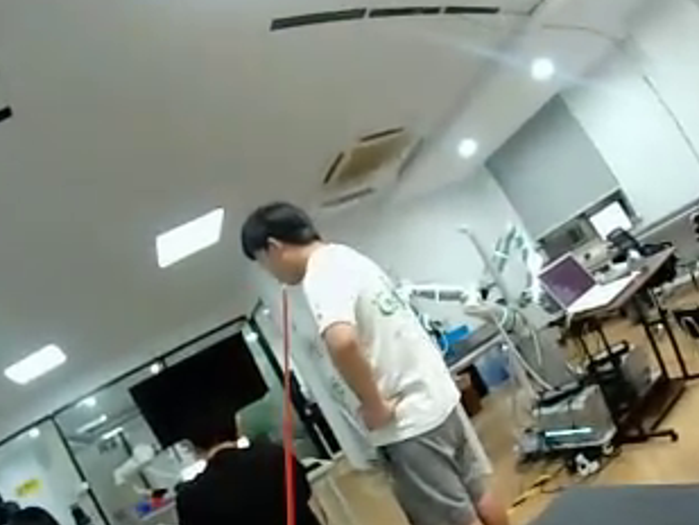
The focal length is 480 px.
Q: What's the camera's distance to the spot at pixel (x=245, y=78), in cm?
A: 241.7
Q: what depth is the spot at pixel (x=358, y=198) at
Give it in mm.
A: 4997
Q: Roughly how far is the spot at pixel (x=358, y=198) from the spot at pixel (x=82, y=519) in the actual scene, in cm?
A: 439.5
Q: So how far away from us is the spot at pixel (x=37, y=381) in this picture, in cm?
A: 433.2
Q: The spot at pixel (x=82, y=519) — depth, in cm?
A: 371.1
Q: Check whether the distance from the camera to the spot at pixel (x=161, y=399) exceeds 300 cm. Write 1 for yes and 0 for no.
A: 0
